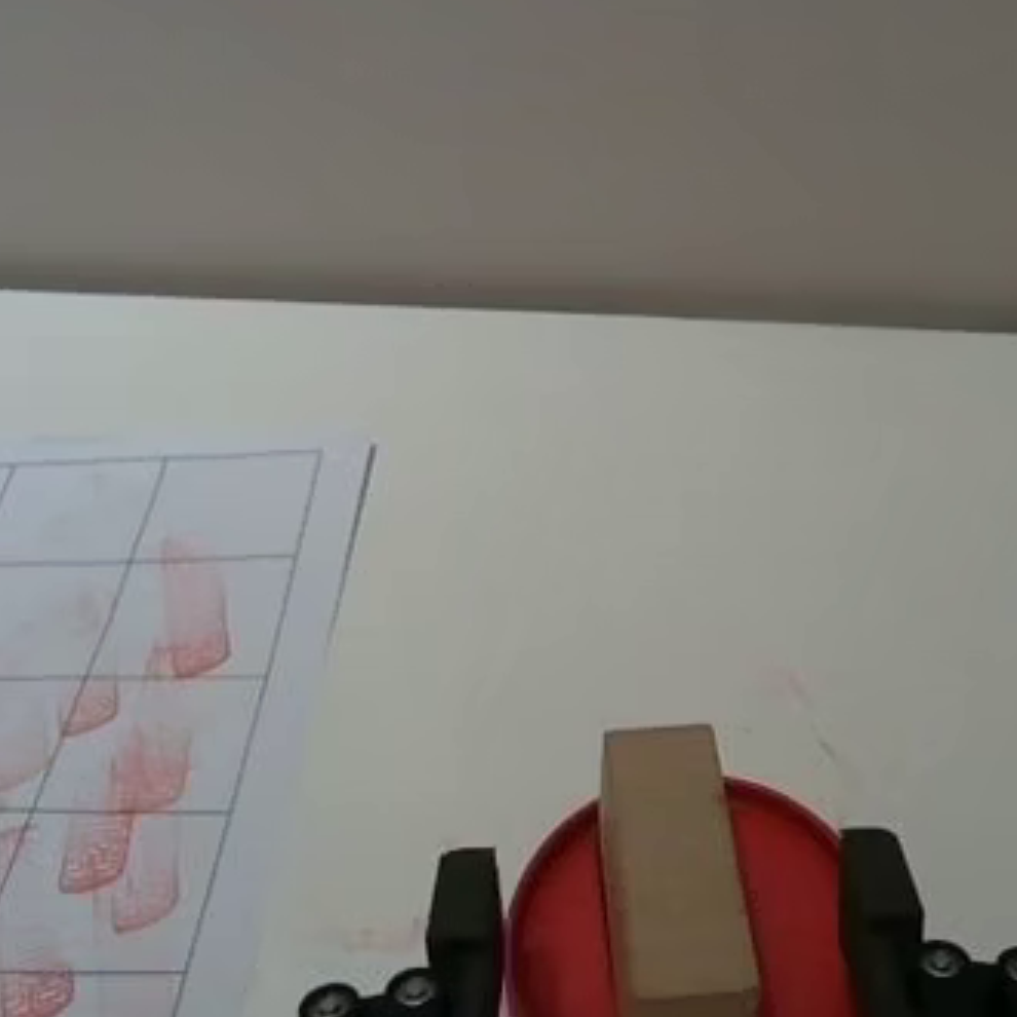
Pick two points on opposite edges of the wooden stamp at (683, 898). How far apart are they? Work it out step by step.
Actual size ≈ 2.0 cm
Edge pixels: (609, 907), (744, 892)
Size in the image = sqrt((744 - 609)^2 + (907 - 892)^2) = 136 px
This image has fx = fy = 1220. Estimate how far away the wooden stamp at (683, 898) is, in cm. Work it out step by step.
Distance from the camera = focal length * actual size / size in the image = 1220 * 2.0 / 136 = 17.9 cm
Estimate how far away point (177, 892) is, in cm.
23.8
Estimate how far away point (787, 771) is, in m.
0.25
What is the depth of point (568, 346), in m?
0.33
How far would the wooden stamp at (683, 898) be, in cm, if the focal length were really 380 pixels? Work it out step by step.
Distance from the camera = focal length * actual size / size in the image = 380 * 2.0 / 136 = 5.6 cm
